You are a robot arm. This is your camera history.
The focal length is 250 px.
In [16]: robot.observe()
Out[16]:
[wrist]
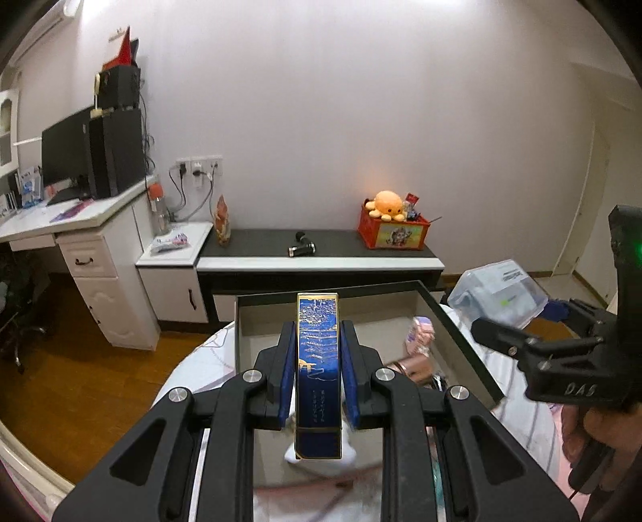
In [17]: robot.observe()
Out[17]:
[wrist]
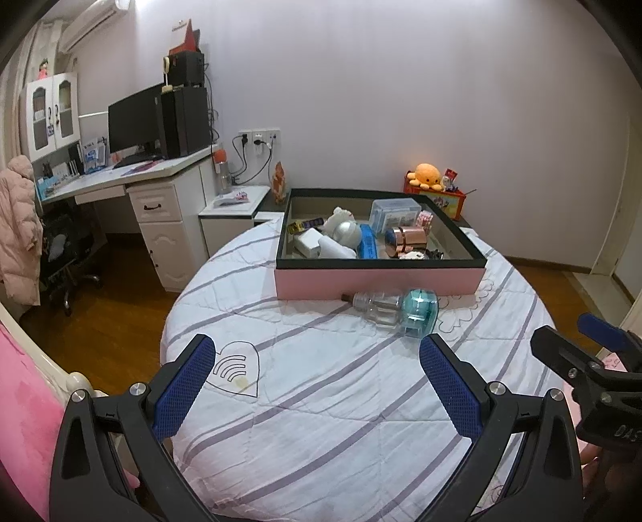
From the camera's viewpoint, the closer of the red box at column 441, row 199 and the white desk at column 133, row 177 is the white desk.
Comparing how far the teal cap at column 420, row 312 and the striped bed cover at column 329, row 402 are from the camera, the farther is the teal cap.
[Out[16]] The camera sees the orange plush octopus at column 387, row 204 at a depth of 43.6 inches.
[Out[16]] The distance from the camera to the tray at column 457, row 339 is 11.2 inches.
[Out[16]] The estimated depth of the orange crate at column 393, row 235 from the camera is 46.5 inches.
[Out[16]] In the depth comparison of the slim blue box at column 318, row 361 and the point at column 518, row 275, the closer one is the slim blue box at column 318, row 361.
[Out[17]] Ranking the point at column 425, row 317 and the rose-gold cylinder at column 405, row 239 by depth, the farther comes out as the rose-gold cylinder at column 405, row 239.
